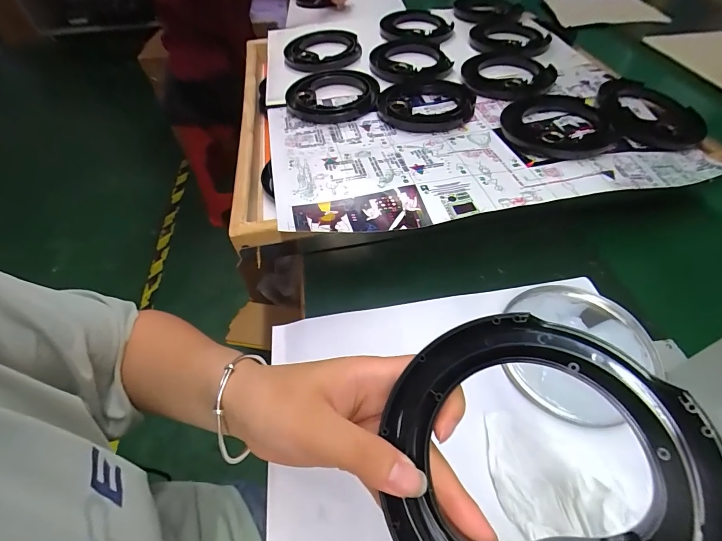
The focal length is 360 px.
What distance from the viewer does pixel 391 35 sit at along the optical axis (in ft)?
2.023

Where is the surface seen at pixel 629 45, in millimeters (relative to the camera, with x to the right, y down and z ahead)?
(575, -483, 756)

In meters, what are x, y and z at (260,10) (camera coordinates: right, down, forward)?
(-0.580, -1.497, 2.057)

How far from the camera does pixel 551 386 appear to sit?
0.300 m

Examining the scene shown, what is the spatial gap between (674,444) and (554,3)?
102.0 centimetres

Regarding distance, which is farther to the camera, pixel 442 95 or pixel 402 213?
pixel 442 95

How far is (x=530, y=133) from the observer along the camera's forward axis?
0.445 metres

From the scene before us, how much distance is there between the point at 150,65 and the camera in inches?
49.55

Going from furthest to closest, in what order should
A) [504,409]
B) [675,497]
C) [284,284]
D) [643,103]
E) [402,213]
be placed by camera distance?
[284,284] > [643,103] > [402,213] > [504,409] > [675,497]

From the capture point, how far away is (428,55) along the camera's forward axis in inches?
22.70

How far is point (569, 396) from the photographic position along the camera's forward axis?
0.966 ft

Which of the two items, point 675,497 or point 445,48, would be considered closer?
point 675,497

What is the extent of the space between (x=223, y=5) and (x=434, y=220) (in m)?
0.775

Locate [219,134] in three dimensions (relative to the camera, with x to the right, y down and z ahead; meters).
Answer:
(-0.475, -0.459, 1.207)

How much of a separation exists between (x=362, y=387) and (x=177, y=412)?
0.166m

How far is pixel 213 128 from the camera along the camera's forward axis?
1187 mm

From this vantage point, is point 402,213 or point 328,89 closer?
point 402,213

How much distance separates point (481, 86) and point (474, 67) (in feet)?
0.206

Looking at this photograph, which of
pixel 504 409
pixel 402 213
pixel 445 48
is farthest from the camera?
pixel 445 48

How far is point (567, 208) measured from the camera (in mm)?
429

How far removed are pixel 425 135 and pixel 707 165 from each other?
0.326m

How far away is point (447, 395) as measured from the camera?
0.554 ft

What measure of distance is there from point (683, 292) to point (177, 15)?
1.205 metres
